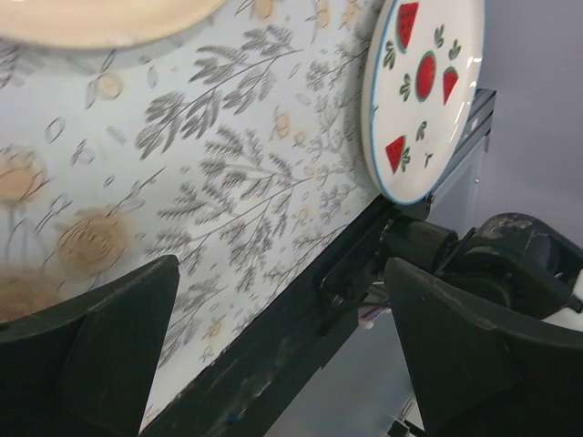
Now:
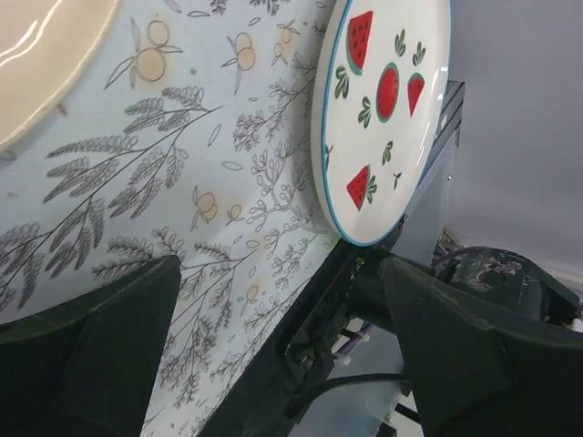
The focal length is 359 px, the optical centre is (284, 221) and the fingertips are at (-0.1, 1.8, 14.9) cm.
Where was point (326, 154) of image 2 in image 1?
[373, 110]
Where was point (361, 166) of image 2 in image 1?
[398, 134]
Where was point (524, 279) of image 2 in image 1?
[533, 232]
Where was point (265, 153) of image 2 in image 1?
[326, 98]
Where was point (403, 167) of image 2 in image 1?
[434, 148]
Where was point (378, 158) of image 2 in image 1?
[413, 133]
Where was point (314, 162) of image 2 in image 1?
[363, 111]
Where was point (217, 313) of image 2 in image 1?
[276, 220]
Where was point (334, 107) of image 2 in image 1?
[382, 74]
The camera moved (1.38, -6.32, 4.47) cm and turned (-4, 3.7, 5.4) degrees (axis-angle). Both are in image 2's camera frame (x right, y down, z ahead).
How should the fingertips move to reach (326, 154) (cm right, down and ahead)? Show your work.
In image 1: (373, 110)
Lens distortion: small
Without the rotation = (373, 110) rotated by (4, -3.7, -5.4) degrees = (339, 77)
Shift in y = 77 - 154 = -77 px
Pixels from centre = 77 - 221 = -144 px
Depth = (focal length · move down - pixels from centre · move ahead) / shift = (359 · (-6.32) - (-144) · 4.47) / (-77) = (-2268.88 - (-643.68)) / (-77) = -1625.2 / (-77) = 21.1 cm
Right of the camera = (x - centre x) · depth / focal length = (326 - 284) · 21.1 / 359 = 2.5 cm
Down from the camera = (y - centre y) · depth / focal length = (154 - 221) · 21.1 / 359 = -3.9 cm
Offset = (right, down, depth) - fingertips = (2.5, -3.9, 21.1) - (-0.1, 1.8, 14.9) = (2.6, -5.7, 6.2) cm
Would the fingertips close on that exact spot? no
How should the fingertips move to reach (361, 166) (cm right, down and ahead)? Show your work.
In image 1: (398, 134)
Lens distortion: small
Without the rotation = (398, 134) rotated by (4, -3.7, -5.4) degrees = (365, 99)
Shift in y = 99 - 166 = -67 px
Pixels from centre = 99 - 221 = -122 px
Depth = (focal length · move down - pixels from centre · move ahead) / shift = (359 · (-6.32) - (-122) · 4.47) / (-67) = (-2268.88 - (-545.34)) / (-67) = -1723.54 / (-67) = 25.7 cm
Right of the camera = (x - centre x) · depth / focal length = (361 - 284) · 25.7 / 359 = 5.5 cm
Down from the camera = (y - centre y) · depth / focal length = (166 - 221) · 25.7 / 359 = -3.9 cm
Offset = (right, down, depth) - fingertips = (5.5, -3.9, 25.7) - (-0.1, 1.8, 14.9) = (5.6, -5.7, 10.8) cm
Would the fingertips close on that exact spot? no
